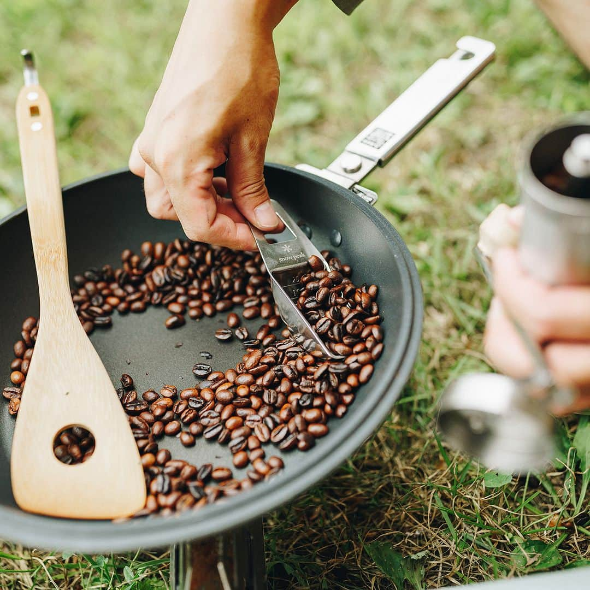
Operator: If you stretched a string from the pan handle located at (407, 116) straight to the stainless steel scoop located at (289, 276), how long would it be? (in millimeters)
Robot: 124 mm
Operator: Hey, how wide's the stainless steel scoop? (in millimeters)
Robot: 36 mm
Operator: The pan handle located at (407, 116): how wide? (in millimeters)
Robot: 23 mm
